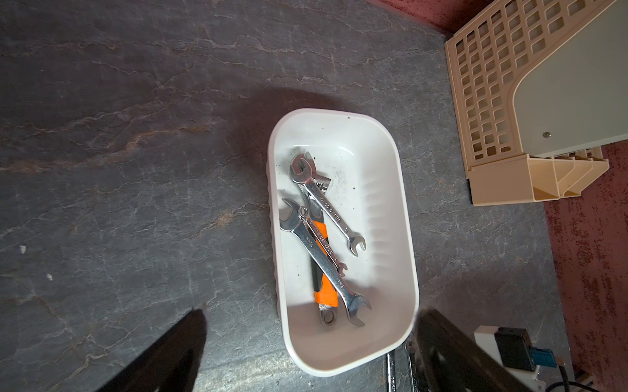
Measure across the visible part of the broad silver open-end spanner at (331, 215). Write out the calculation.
True size ≈ 13.9 cm
Edges: (292, 161), (356, 248)
Apparent size = √((356 − 292)² + (248 − 161)²) = 108 px
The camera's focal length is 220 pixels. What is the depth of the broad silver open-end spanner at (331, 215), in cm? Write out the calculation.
Distance = focal length × true size / apparent size = 220 × 13.9 / 108 = 28.3 cm
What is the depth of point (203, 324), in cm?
9.5
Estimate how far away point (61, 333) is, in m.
0.18
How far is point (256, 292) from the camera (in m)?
0.25
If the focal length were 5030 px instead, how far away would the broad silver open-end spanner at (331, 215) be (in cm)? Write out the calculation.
Distance = focal length × true size / apparent size = 5030 × 13.9 / 108 = 647.4 cm
